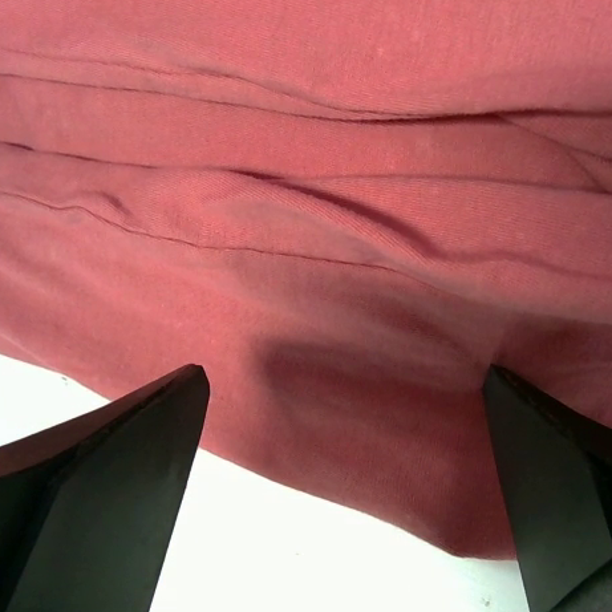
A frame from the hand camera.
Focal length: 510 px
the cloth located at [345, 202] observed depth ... 136 mm
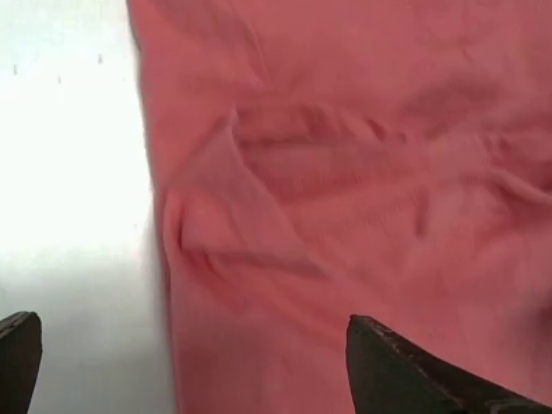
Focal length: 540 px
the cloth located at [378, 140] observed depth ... 266 mm
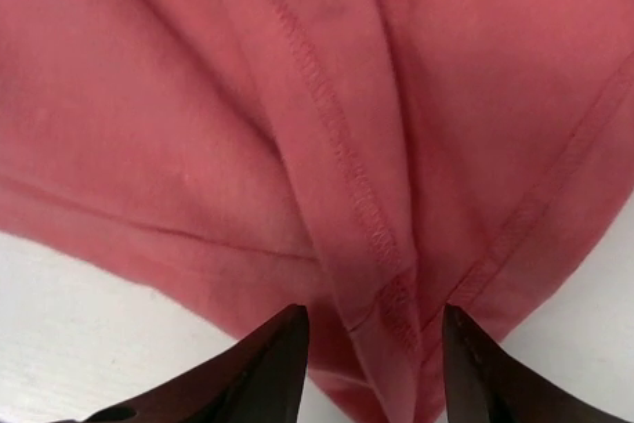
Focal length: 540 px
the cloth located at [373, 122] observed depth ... 138 mm
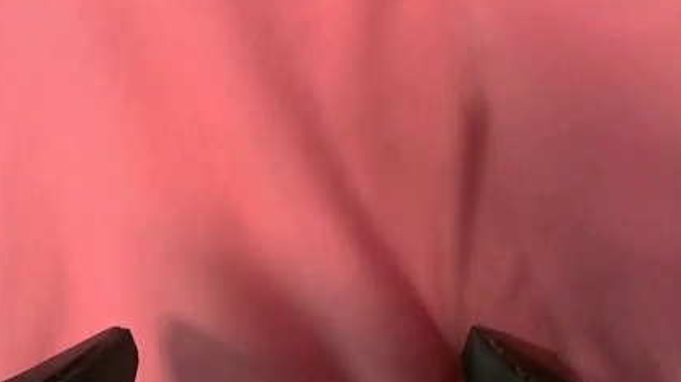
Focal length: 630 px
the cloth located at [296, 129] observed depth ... 142 mm
